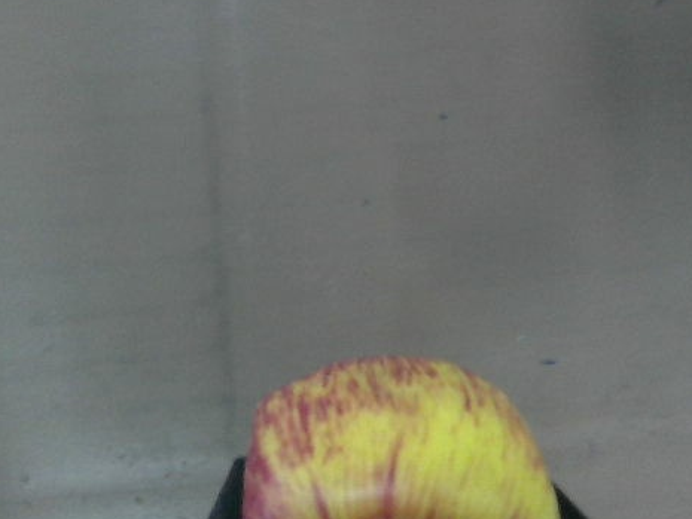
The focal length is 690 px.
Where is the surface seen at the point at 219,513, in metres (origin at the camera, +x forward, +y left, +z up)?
(0.129, 0.024, -0.047)

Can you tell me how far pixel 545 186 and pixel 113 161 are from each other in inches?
7.09

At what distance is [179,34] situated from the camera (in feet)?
0.927

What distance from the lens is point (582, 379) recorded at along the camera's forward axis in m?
0.294

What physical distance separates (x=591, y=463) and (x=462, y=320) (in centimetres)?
8.2

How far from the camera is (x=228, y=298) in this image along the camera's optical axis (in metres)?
0.286

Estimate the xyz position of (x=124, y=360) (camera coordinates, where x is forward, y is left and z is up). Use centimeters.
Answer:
(28.4, 9.2, -4.2)

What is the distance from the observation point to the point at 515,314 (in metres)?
0.292

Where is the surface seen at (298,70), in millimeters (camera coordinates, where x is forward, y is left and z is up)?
(285, 20, 79)

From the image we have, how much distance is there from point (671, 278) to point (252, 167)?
0.183 m

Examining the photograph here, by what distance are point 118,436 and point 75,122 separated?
0.429 feet

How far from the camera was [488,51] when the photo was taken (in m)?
0.289

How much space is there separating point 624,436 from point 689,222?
9.5cm

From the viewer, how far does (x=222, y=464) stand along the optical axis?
0.287 meters

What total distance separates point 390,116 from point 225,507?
0.193 meters

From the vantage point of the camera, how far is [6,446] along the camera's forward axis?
0.283 metres

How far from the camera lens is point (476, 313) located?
29.1 cm

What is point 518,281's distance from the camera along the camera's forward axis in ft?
0.957
